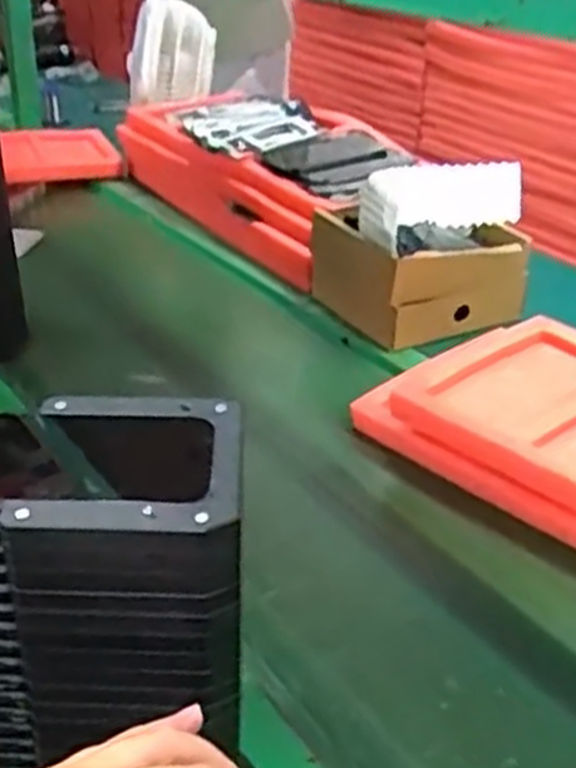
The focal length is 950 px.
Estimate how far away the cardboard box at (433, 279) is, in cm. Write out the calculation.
Opposite edges: (312, 271), (524, 296)
True size ≈ 23.5 cm
Apparent size = √((524 − 312)² + (296 − 271)²) = 213 px
Depth = focal length × true size / apparent size = 950 × 23.5 / 213 = 104.8 cm
